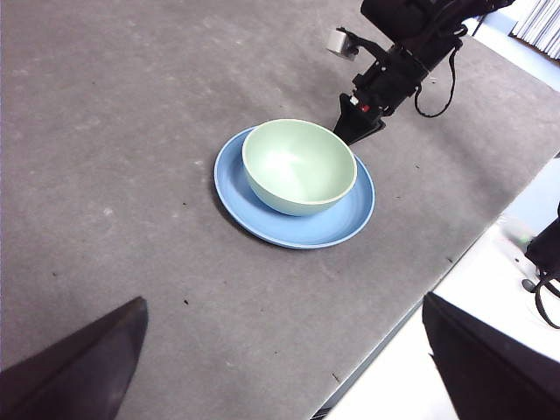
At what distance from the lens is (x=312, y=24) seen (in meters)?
0.796

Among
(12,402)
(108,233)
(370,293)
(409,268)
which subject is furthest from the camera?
(409,268)

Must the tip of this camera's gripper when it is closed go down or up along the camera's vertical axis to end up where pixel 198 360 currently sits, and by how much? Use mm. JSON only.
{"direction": "down", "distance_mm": 104}

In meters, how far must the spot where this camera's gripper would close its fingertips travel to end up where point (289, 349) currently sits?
0.276

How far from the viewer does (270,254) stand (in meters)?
0.439

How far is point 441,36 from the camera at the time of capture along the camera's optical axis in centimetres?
43.7

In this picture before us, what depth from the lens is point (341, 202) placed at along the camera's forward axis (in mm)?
502

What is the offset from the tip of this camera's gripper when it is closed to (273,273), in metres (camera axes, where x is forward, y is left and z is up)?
(0.302, 0.015, -0.038)

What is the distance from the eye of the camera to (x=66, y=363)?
8.5 centimetres

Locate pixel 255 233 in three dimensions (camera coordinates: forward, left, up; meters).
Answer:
(0.428, 0.033, -0.025)

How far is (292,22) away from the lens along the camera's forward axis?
2.570 ft

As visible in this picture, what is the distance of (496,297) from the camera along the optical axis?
469 millimetres

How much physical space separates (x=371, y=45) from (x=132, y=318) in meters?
0.480

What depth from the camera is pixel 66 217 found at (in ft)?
1.354

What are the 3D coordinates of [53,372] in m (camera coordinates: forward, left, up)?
(0.081, 0.047, -0.033)

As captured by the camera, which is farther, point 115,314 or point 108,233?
point 108,233

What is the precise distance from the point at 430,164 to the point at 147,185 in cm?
40.5

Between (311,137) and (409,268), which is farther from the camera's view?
(311,137)

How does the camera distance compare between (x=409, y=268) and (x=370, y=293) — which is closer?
(x=370, y=293)

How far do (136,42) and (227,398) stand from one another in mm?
547

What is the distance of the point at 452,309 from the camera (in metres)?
0.107

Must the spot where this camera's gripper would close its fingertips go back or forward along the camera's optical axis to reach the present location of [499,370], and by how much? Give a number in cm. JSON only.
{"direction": "back", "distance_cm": 3.9}

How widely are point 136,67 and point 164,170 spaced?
0.211 meters

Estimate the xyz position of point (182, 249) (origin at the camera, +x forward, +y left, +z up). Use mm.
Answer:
(417, 109, -41)

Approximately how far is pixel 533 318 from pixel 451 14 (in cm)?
35.2

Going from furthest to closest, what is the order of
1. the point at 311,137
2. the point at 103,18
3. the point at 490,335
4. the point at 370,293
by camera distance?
the point at 103,18 > the point at 311,137 > the point at 370,293 > the point at 490,335

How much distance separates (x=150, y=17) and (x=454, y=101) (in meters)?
0.558
